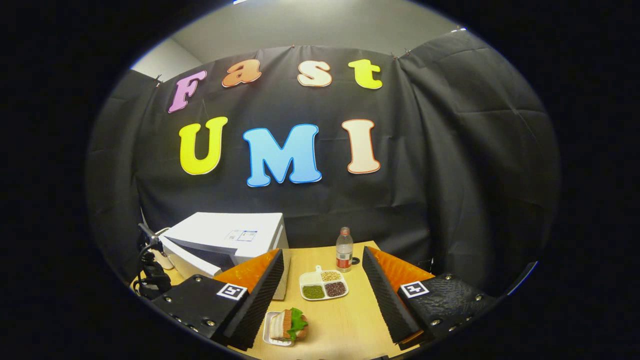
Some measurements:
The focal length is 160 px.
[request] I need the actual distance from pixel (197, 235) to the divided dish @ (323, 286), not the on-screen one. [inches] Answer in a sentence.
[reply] distance from pixel (197, 235) to the divided dish @ (323, 286) is roughly 17.6 inches
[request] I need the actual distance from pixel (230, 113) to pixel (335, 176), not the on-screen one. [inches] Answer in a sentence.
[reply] distance from pixel (230, 113) to pixel (335, 176) is roughly 24.8 inches
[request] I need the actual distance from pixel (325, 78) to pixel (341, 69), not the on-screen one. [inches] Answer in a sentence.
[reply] distance from pixel (325, 78) to pixel (341, 69) is roughly 5.3 inches
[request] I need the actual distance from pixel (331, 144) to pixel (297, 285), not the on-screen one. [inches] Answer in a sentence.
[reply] distance from pixel (331, 144) to pixel (297, 285) is roughly 26.7 inches
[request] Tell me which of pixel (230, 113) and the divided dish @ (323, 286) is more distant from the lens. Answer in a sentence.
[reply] Of the pair pixel (230, 113) and the divided dish @ (323, 286), the one farther out is pixel (230, 113).
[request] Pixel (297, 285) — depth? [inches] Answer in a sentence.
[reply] Measured from the camera, pixel (297, 285) is 17.4 inches away.
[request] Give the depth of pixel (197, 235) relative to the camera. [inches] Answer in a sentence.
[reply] In this image, the depth of pixel (197, 235) is roughly 14.1 inches.
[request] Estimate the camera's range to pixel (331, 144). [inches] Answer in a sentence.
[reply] Seen from the camera, pixel (331, 144) lies at a depth of 28.2 inches.
